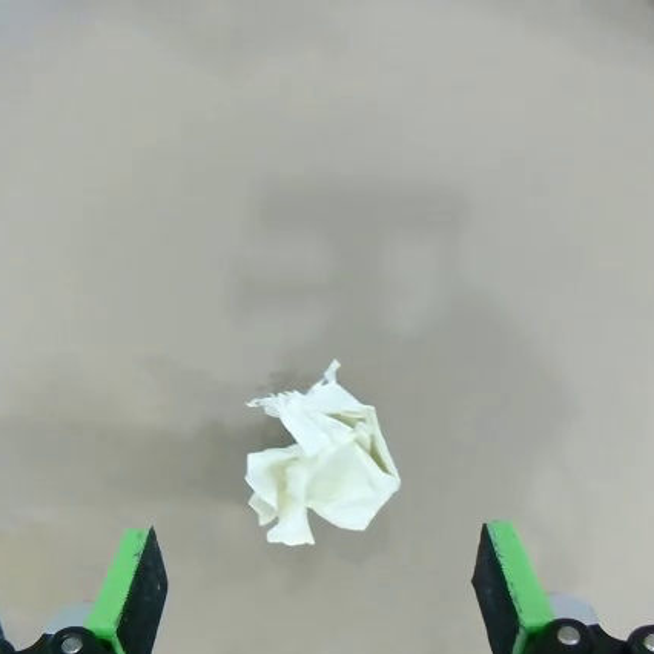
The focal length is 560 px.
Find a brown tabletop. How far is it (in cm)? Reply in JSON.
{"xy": [528, 231], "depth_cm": 20.5}
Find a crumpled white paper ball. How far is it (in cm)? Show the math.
Pixel: (317, 475)
Edges: (287, 391), (337, 525)
Apparent size = √((337 − 287)² + (525 − 391)²) = 143 px
Real size ≈ 5.5 cm
Distance = focal length × real size / apparent size = 560 × 5.5 / 143 = 21.5 cm
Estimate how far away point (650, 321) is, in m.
0.208
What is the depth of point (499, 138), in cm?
20.1
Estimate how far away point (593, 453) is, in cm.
21.7
